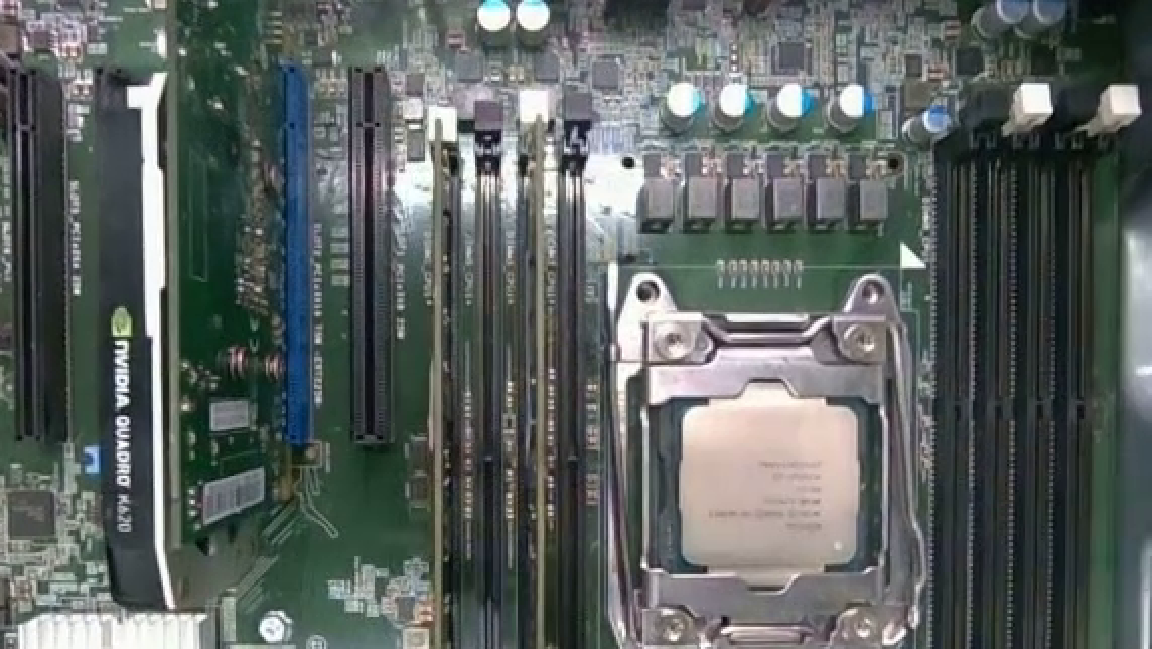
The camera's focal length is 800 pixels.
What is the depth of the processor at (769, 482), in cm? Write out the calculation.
Actual size ~ 4.6 cm
Opposite edges: (769, 385), (769, 575)
Size in the image = 575 - 385 = 190 px
Distance = focal length * actual size / size in the image = 800 * 4.6 / 190 = 19.4 cm
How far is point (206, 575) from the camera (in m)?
0.15
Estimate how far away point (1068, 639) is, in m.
0.20
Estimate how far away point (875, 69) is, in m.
0.20
